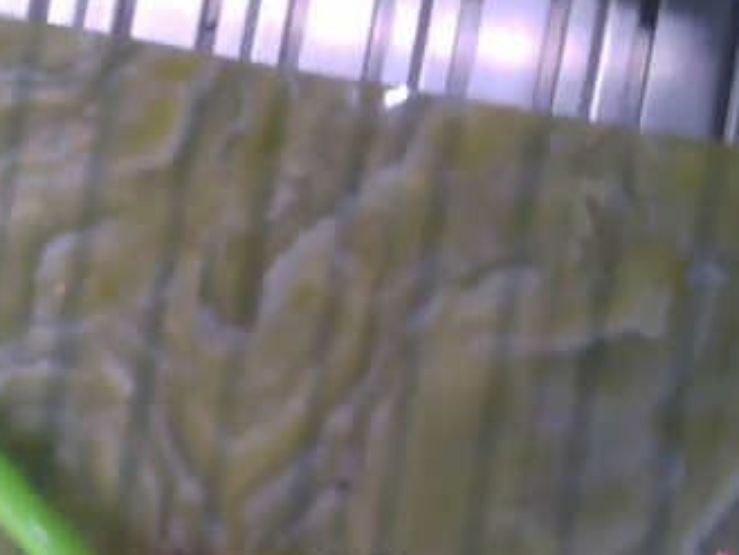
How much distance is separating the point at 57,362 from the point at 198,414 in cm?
7.0

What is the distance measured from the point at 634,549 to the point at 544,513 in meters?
0.042

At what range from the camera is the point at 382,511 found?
0.459m

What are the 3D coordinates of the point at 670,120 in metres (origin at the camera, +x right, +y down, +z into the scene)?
(0.137, -0.071, 0.468)

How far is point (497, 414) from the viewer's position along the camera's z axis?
1.510ft

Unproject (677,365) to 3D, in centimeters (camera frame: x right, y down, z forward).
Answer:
(13.8, 3.9, 46.0)

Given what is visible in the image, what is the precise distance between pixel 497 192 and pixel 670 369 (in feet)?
0.365

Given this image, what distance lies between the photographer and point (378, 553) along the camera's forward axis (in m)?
0.457

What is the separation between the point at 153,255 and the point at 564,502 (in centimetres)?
21.8

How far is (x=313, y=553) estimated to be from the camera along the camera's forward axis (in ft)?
1.505

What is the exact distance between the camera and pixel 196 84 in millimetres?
470

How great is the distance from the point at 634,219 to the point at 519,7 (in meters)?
0.110

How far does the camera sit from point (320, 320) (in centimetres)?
46.3

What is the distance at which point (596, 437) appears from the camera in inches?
18.07

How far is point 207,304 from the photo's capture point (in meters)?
0.464

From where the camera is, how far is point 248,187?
0.467m

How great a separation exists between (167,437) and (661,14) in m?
0.297

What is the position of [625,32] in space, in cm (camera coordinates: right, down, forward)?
(11.7, -11.2, 47.1)
